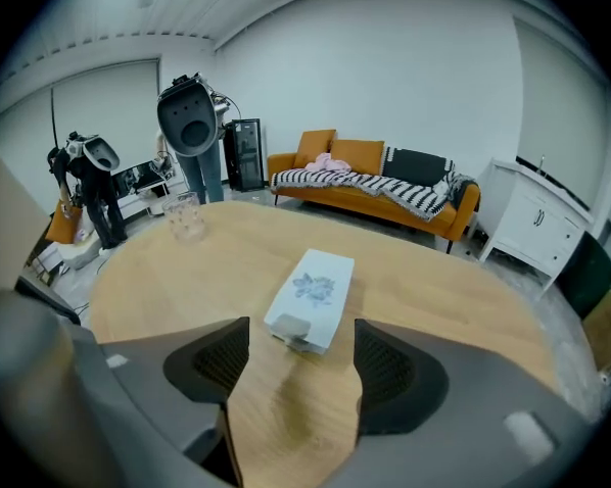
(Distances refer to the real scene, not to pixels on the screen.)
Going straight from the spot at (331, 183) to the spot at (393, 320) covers 1.12 m.
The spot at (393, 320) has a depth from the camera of 0.16 m.
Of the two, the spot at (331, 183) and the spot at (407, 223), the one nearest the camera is the spot at (407, 223).
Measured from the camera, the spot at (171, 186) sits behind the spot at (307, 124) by 0.44 m.
